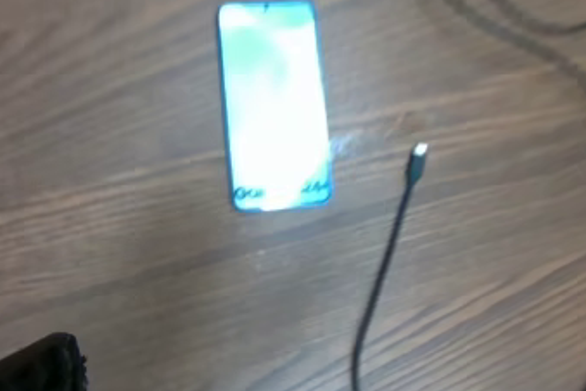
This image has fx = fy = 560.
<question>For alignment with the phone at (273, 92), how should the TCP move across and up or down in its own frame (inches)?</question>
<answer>Move 2.5in left and 2.6in down.</answer>
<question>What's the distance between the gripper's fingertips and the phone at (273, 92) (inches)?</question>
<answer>It measures 13.7in.</answer>
